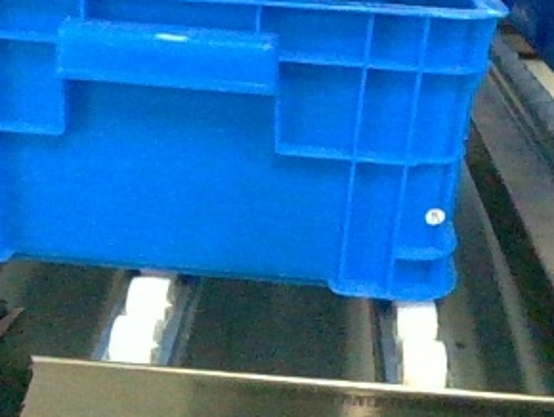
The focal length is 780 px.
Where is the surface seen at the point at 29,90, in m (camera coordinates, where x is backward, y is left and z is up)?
(-0.384, 0.125, 0.059)

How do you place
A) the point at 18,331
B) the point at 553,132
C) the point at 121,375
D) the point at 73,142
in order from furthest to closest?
the point at 553,132
the point at 73,142
the point at 121,375
the point at 18,331

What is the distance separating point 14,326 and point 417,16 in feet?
0.927

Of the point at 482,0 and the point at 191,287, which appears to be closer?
the point at 482,0

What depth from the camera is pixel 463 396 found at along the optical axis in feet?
1.100

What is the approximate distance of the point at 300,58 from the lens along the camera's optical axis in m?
0.360

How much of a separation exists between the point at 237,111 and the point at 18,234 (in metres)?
0.147

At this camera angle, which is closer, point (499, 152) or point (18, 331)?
point (18, 331)

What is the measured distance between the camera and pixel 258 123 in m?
0.383

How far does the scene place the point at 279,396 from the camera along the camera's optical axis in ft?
1.118

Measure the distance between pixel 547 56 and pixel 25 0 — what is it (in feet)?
2.192

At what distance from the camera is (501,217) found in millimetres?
518

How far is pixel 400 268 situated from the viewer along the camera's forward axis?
16.55 inches

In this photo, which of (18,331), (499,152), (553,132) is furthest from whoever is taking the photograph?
(553,132)

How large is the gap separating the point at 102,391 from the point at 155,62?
0.492 ft

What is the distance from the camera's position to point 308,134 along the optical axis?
0.385 m

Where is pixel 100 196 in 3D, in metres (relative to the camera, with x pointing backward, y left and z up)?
(-0.413, 0.095, 0.007)

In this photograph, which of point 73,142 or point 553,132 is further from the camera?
point 553,132

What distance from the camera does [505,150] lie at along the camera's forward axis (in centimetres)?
57.9

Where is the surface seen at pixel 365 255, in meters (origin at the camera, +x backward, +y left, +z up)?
(-0.417, -0.048, -0.025)

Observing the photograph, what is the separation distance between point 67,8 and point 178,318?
0.175 meters

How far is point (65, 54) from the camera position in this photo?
35.9 cm

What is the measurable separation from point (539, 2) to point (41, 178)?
27.45 inches
